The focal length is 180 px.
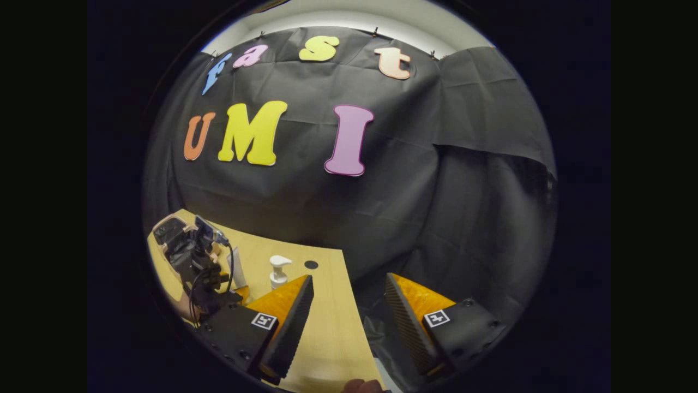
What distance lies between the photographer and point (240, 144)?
2.130ft

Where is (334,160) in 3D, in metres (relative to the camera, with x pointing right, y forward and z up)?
(-0.048, 0.703, 0.245)

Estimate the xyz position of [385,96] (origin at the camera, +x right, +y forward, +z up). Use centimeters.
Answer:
(17.6, 62.8, 59.1)

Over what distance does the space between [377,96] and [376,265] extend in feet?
3.15

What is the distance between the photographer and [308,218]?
0.80 meters

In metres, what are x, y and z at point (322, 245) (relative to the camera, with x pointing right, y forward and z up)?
(-0.114, 0.860, -0.178)

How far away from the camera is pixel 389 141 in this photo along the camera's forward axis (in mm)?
729

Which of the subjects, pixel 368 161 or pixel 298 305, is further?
pixel 368 161

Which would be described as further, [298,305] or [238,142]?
[238,142]

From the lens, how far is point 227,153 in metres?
0.66

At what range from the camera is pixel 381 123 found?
680 mm

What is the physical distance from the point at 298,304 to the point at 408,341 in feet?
0.23

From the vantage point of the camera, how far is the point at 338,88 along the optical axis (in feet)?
1.98

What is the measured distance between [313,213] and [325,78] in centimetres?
71.5

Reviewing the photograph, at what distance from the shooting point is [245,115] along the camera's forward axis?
1.983ft

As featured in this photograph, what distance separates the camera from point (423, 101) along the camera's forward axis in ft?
2.28

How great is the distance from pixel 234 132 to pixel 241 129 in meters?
0.04

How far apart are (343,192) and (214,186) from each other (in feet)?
2.08

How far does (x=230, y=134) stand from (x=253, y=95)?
0.23 meters

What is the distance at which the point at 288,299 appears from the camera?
0.10 m
